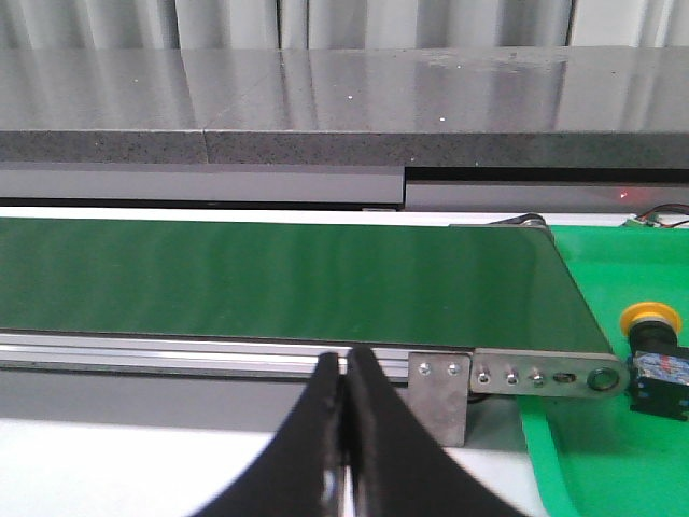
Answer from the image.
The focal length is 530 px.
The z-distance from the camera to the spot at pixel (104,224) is 43.4 cm.
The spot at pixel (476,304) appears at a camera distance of 32.4 cm.
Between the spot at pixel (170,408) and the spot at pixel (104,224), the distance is 17.1 cm.
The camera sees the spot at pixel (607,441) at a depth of 31.5 cm.
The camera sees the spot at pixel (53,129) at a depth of 58.1 cm.
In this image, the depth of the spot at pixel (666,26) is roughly 103.0 cm.
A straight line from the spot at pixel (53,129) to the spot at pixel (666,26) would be 108.5 cm long.
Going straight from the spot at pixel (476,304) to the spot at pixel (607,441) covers 10.9 cm.
